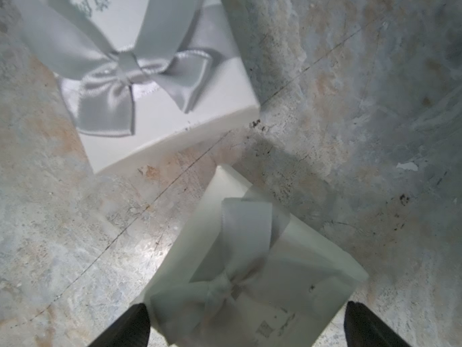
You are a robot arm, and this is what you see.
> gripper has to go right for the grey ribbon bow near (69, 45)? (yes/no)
no
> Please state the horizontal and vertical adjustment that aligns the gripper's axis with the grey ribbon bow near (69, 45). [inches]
Left 2.7 in / up 3.7 in.
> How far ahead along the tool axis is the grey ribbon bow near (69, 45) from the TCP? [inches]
Approximately 1.5 in.
